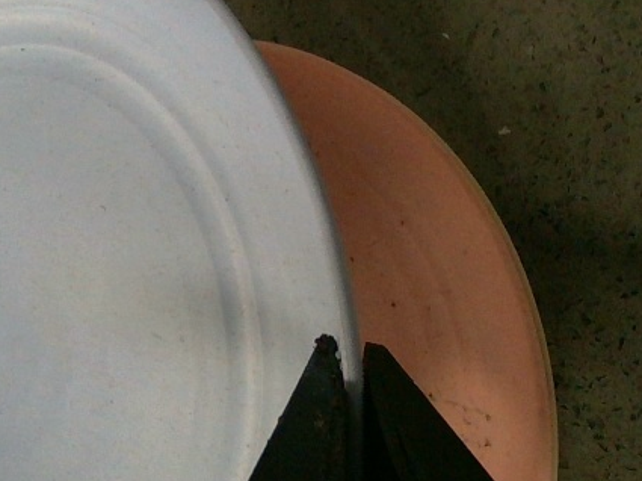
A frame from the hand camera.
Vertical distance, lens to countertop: 7in.
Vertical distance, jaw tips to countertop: 3in.
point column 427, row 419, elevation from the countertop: 4in.
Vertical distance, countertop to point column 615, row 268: 0in.
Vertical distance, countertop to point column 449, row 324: 1in.
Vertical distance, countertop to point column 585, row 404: 0in.
